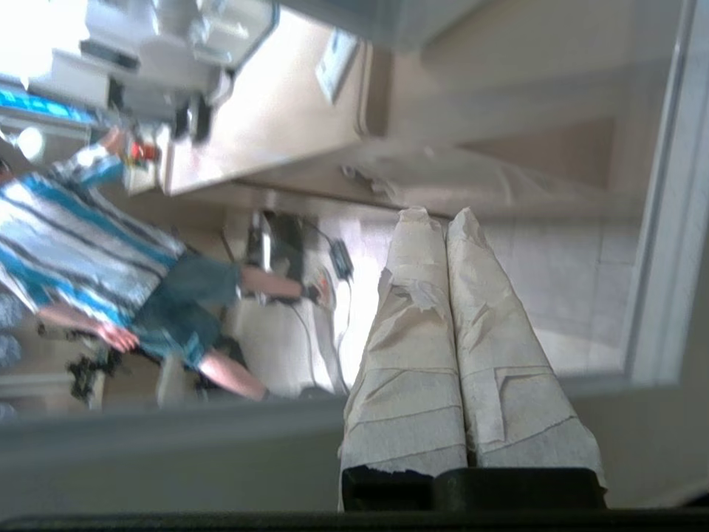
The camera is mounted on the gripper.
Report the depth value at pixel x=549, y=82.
0.385 m.

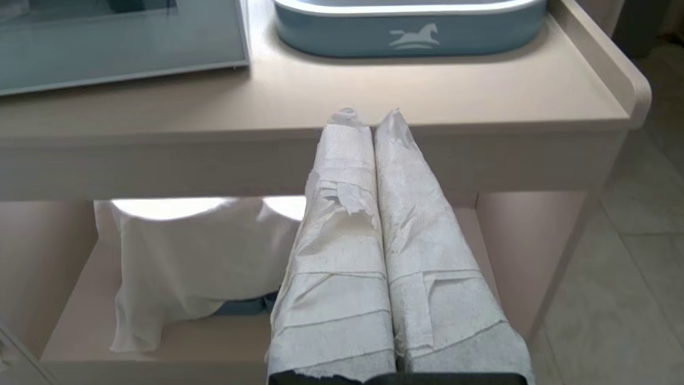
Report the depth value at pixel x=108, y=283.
0.932 m.

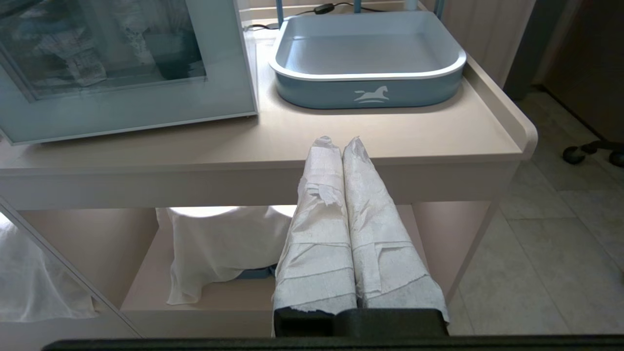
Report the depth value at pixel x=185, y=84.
0.461 m.

